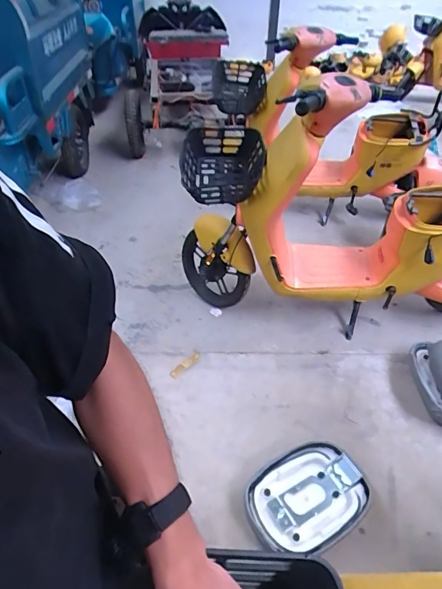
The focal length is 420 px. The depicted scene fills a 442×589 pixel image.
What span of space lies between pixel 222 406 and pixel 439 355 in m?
1.02

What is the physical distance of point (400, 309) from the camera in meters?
2.46

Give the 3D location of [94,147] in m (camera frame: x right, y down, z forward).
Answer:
(-0.744, -0.863, 2.458)

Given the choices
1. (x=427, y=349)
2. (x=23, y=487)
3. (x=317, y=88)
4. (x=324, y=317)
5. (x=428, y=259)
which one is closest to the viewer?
(x=23, y=487)

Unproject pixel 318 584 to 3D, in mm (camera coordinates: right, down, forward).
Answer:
(122, 364, 526)

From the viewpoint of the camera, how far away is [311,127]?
1.29 metres

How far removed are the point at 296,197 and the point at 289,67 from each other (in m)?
1.35

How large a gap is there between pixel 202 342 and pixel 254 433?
0.53 m

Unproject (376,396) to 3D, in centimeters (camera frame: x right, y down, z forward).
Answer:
(75.4, 49.4, 202.9)

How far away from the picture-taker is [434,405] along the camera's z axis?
5.959 ft

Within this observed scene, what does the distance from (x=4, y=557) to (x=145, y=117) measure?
7.398ft

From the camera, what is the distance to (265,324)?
2337 mm

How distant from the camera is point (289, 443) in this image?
1809 millimetres

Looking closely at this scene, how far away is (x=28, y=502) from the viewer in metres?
0.28

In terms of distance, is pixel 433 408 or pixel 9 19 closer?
pixel 9 19

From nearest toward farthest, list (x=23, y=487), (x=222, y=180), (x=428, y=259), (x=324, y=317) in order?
(x=23, y=487)
(x=222, y=180)
(x=428, y=259)
(x=324, y=317)

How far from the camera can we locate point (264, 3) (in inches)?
71.53

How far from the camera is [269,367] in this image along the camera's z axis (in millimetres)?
2149

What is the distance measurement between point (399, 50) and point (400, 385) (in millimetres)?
1685

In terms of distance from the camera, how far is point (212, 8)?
1.76m

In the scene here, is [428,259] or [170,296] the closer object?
[428,259]

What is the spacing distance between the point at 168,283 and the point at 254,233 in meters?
0.74

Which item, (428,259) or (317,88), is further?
(428,259)
